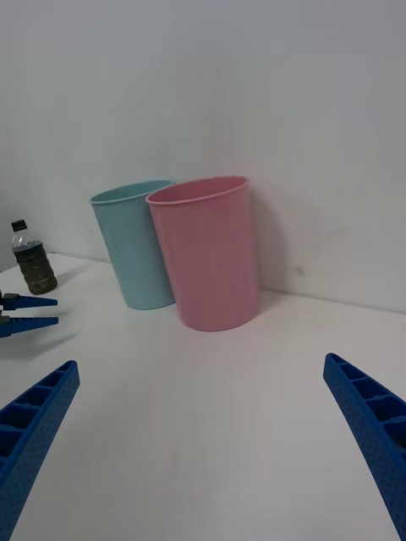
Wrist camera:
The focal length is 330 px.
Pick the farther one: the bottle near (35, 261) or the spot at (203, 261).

bottle near (35, 261)

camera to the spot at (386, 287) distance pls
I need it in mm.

498

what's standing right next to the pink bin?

a light blue bin

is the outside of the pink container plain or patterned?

plain and smooth

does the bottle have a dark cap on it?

yes, it does

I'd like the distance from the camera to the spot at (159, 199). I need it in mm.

569

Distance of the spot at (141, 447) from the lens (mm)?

365

